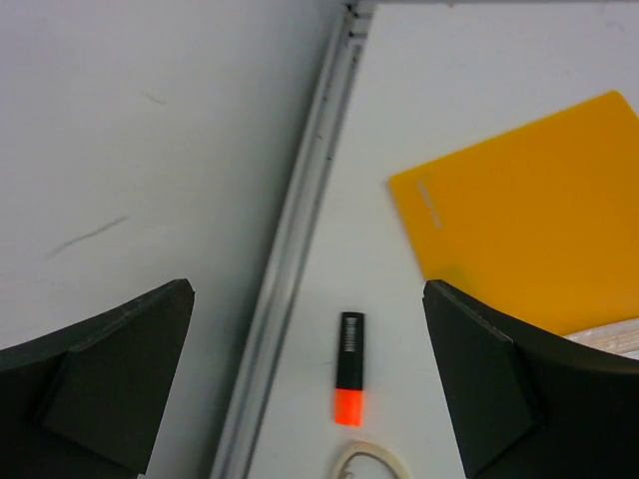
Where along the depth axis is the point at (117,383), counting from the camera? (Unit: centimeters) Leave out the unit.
9.7
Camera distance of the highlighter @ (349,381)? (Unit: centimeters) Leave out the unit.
36.1
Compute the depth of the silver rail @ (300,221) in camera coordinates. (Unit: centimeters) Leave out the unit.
44.4
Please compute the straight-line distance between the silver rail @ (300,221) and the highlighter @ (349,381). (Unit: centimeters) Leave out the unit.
18.2
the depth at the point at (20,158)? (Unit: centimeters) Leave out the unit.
24.5
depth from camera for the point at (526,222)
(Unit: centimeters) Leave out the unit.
36.2
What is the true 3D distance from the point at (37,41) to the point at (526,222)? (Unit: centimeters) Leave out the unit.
40.3
